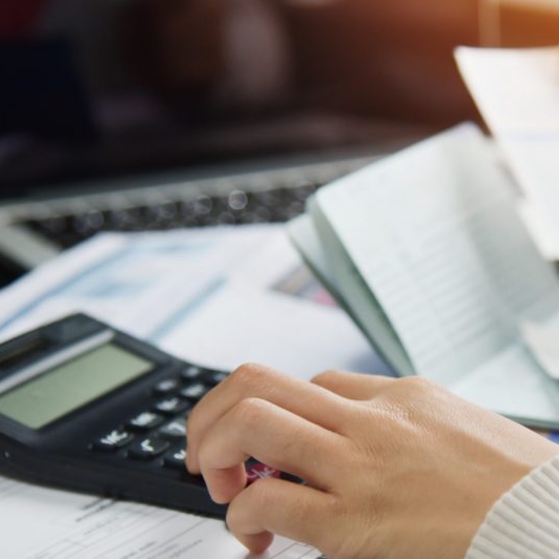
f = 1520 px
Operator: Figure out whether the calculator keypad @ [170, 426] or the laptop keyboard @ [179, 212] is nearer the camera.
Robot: The calculator keypad.
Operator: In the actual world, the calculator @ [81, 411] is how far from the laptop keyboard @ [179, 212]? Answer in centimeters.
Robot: Around 33 centimeters.
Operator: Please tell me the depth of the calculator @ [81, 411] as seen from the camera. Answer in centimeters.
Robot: Around 65 centimeters.
